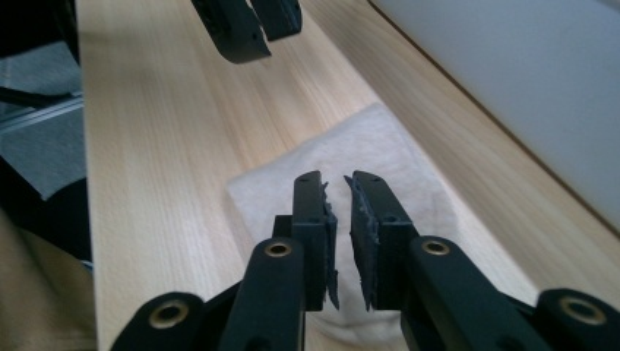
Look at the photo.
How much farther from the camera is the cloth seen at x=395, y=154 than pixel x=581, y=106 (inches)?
1.7 inches

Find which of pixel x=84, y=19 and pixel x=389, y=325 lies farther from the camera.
pixel x=84, y=19

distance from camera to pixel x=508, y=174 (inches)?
6.2 inches

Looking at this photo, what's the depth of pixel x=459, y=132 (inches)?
6.9 inches

